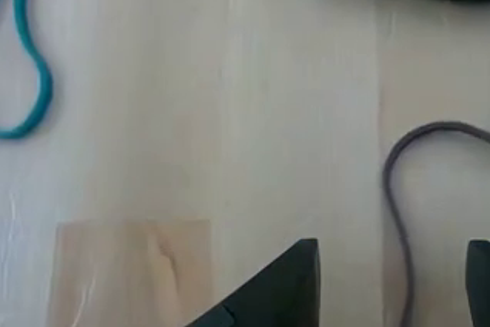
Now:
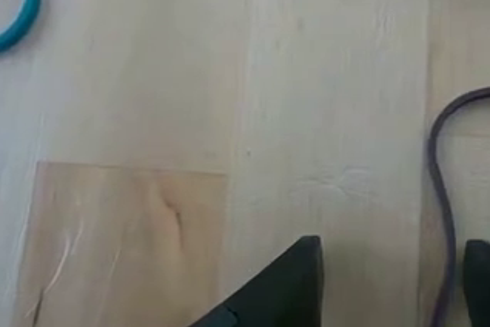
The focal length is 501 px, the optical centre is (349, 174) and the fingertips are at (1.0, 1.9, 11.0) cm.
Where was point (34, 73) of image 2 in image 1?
[52, 150]
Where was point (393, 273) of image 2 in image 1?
[359, 298]
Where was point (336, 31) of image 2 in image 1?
[297, 86]
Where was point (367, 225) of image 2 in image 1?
[334, 256]
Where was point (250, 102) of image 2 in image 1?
[227, 158]
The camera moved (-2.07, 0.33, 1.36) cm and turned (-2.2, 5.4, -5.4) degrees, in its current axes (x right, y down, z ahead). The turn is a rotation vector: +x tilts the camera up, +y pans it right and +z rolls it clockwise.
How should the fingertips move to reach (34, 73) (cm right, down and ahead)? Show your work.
In image 1: (52, 150)
Lens distortion: small
Without the rotation = (52, 150) rotated by (2.2, -5.4, 5.4) degrees = (-12, 96)
Parallax in x = -12 - 34 = -46 px
Pixels from centre = -12 - 349 = -361 px
Depth = (focal length * move right - pixels from centre * move ahead) / parallax = (501 * (-2.07) - (-361) * 1.36) / (-46) = (-1037.07 - (-490.96)) / (-46) = -546.11 / (-46) = 11.9 cm
Right of the camera = (x - centre x) * depth / focal length = (34 - 349) * 11.9 / 501 = -7.5 cm
Down from the camera = (y - centre y) * depth / focal length = (73 - 174) * 11.9 / 501 = -2.4 cm
Offset = (right, down, depth) - fingertips = (-7.5, -2.4, 11.9) - (1.0, 1.9, 11.0) = (-8.5, -4.3, 0.9) cm
Between the fingers? no
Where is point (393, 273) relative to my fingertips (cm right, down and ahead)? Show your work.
In image 1: (359, 298)
Lens distortion: small
Without the rotation = (359, 298) rotated by (2.2, -5.4, 5.4) degrees = (301, 276)
Parallax in x = 301 - 393 = -92 px
Pixels from centre = 301 - 349 = -48 px
Depth = (focal length * move right - pixels from centre * move ahead) / parallax = (501 * (-2.07) - (-48) * 1.36) / (-92) = (-1037.07 - (-65.28)) / (-92) = -971.79 / (-92) = 10.6 cm
Right of the camera = (x - centre x) * depth / focal length = (393 - 349) * 10.6 / 501 = 0.9 cm
Down from the camera = (y - centre y) * depth / focal length = (273 - 174) * 10.6 / 501 = 2.1 cm
Offset = (right, down, depth) - fingertips = (0.9, 2.1, 10.6) - (1.0, 1.9, 11.0) = (-0.1, 0.2, -0.4) cm
Between the fingers? yes
